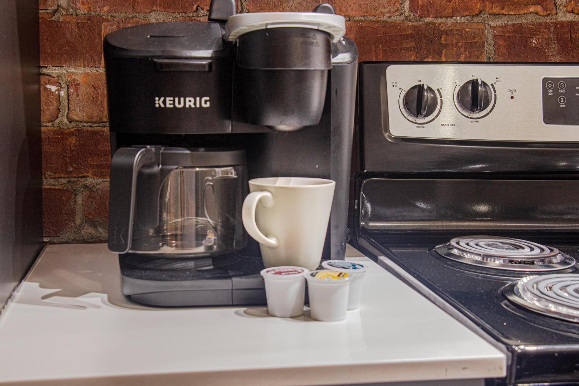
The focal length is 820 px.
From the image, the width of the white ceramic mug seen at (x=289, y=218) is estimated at 0.099 meters.
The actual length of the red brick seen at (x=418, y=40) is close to 0.218 meters.
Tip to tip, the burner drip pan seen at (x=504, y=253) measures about 0.171 meters.
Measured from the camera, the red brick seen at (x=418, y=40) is 1.298 meters away.
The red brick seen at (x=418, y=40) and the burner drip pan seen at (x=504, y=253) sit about 0.431 meters from each other.
